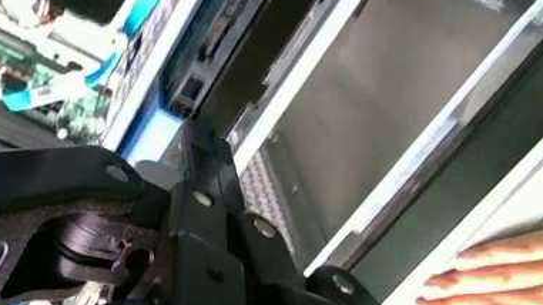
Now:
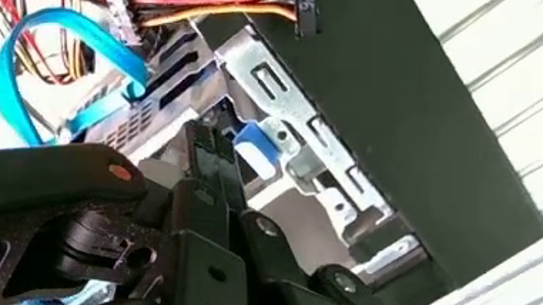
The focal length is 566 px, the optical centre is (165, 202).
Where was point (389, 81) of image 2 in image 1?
out of view
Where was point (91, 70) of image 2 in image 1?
out of view
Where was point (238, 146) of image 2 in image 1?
out of view
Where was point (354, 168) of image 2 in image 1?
out of view
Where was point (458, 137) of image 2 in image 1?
out of view
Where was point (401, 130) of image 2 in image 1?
out of view
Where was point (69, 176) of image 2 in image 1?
on the gripper
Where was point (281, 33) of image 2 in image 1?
out of view
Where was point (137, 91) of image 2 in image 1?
out of view
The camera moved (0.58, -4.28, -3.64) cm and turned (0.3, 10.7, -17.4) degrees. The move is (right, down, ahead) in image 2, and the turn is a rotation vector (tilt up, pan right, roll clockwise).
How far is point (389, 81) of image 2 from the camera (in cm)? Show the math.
In image 1: out of view, so can't triangulate
Depth by eye ~ 15.6 cm
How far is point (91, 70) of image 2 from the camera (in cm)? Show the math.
In image 1: out of view, so can't triangulate
Depth by eye ~ 31.2 cm
